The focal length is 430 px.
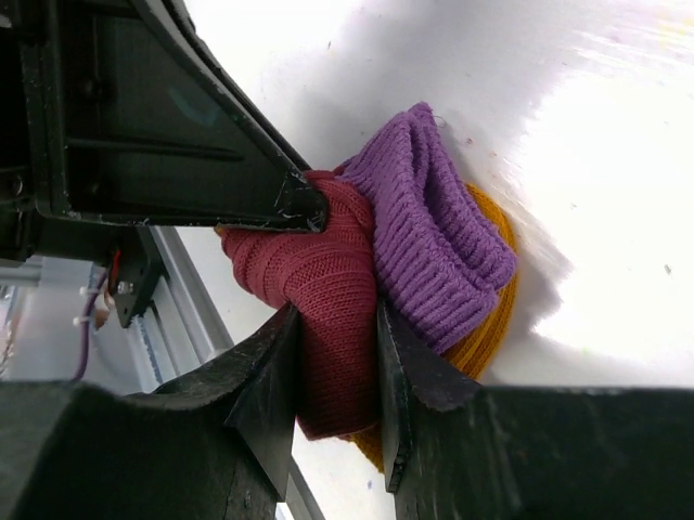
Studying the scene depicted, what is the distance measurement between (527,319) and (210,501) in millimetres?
101

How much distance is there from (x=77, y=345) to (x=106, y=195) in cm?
40.3

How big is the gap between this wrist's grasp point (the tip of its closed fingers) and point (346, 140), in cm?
8.6

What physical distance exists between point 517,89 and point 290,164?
79mm

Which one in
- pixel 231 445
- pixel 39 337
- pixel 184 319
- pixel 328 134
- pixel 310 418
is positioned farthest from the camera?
pixel 39 337

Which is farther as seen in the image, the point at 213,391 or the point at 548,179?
the point at 548,179

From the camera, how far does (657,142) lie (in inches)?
4.35

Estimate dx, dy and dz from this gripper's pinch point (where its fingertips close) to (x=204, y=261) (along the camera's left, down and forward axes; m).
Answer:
(0.093, -0.016, 0.128)

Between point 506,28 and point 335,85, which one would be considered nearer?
point 506,28

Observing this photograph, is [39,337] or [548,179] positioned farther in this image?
[39,337]

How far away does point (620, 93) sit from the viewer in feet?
0.387

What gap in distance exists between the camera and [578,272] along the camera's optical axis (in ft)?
0.394

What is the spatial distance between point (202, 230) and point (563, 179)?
0.751 feet

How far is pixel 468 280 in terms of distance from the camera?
11.8 cm

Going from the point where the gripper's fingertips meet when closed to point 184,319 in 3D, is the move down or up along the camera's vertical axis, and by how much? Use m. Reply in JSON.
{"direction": "down", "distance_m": 0.022}

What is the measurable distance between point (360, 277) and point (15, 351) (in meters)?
0.815

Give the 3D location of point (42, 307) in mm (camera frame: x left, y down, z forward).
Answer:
(439, 69, 591)

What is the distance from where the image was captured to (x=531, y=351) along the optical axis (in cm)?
12.7

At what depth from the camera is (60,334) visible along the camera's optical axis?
0.505 metres

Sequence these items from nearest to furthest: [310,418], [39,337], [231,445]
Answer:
[231,445]
[310,418]
[39,337]

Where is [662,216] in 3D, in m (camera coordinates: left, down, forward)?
(-0.078, -0.011, 0.108)

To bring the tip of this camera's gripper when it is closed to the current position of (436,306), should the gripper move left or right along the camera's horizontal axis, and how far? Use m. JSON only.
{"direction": "right", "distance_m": 0.028}

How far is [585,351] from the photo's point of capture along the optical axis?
0.117 m

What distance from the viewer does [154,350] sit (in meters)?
0.308

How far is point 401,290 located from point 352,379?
3.0 cm

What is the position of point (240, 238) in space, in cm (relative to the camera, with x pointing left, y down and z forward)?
(4.1, -0.7, 15.1)

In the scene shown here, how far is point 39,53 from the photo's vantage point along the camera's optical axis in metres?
0.112
